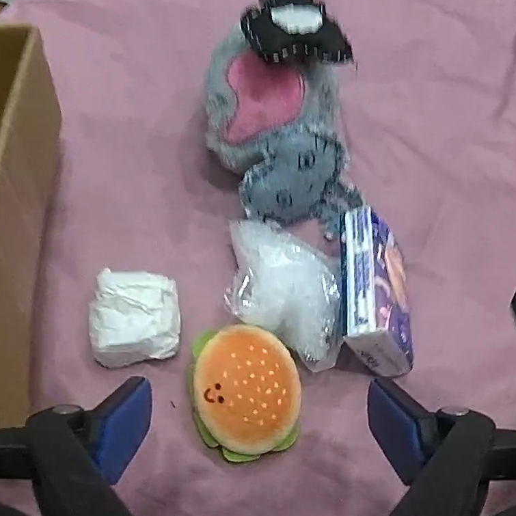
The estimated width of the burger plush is 4.8 cm.
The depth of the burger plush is 20.9 cm.
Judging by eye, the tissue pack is 21.8 cm from the camera.
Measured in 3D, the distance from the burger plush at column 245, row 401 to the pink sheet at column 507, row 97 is 33.4 cm.
